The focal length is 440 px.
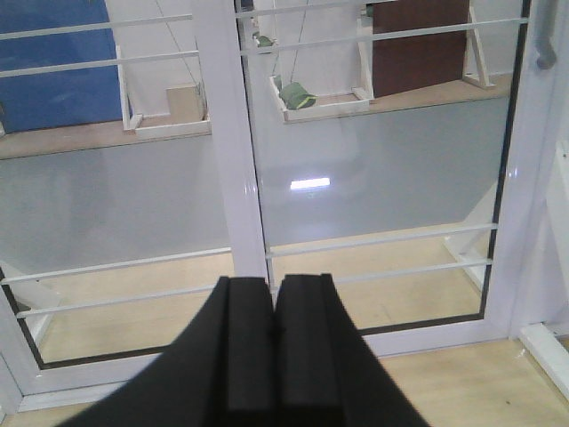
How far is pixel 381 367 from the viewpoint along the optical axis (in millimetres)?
87

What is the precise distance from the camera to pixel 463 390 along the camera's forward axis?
1.137 meters

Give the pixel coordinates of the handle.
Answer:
(544, 35)

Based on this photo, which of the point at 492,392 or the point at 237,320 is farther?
the point at 492,392

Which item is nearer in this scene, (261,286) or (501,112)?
(261,286)

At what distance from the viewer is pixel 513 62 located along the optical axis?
0.955 m

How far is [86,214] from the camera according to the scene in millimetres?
1068

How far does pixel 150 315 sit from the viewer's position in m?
1.216

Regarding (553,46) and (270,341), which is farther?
(553,46)

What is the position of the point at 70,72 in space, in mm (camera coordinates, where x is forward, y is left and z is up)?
(916, 421, 249)

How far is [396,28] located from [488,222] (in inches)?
21.47

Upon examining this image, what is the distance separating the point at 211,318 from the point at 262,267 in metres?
0.948

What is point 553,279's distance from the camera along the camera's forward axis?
1149mm

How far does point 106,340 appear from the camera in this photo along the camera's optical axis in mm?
1211

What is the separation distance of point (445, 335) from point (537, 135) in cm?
59.1

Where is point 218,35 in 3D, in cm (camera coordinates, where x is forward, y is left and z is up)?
(80.4, 10.3, 28.8)

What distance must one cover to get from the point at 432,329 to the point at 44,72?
114.3cm

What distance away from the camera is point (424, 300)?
123.9 centimetres

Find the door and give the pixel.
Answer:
(382,179)
